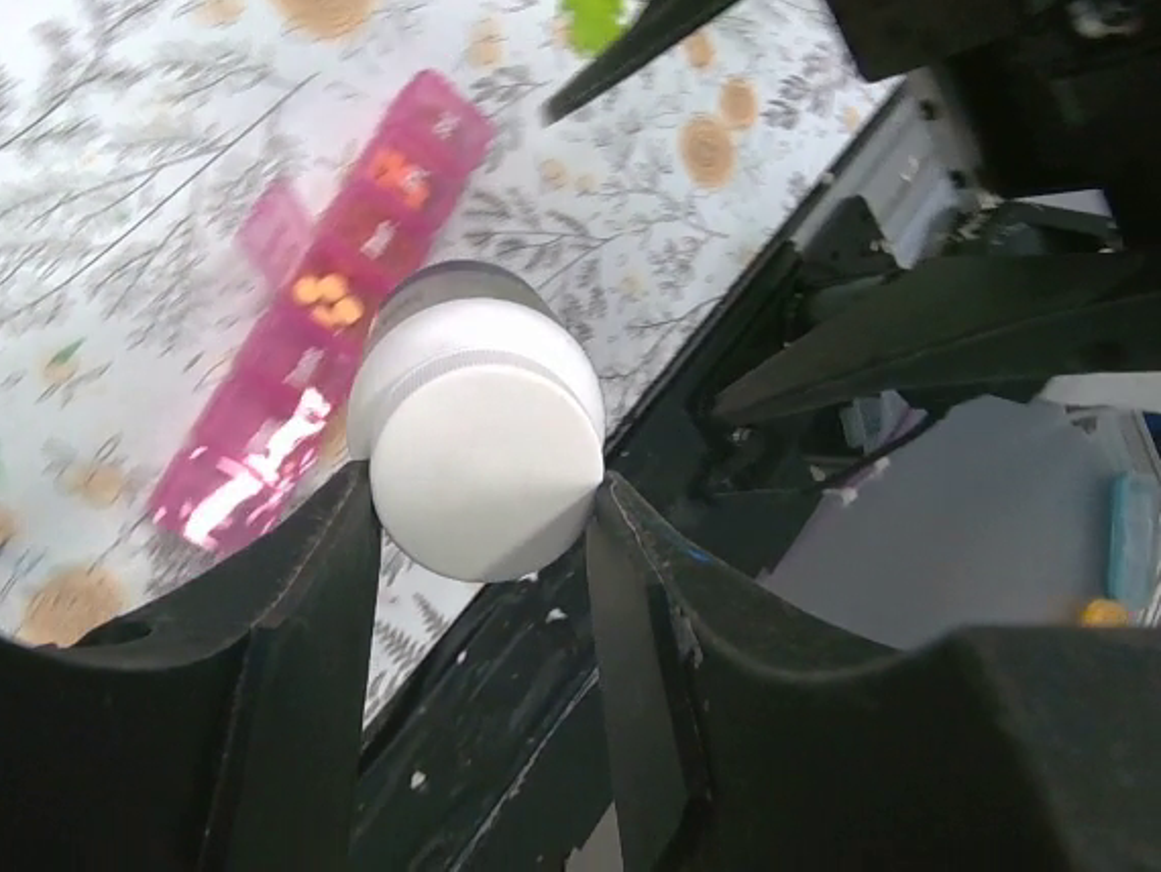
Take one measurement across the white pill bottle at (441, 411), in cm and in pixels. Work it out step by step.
Real span ≈ 4.7 cm
Edges: (354, 384), (601, 462)
Apparent span = sqrt((601 - 354)^2 + (462 - 384)^2) = 259 px
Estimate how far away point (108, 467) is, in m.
0.271
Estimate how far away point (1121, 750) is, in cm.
3.1
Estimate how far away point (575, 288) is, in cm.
38.0
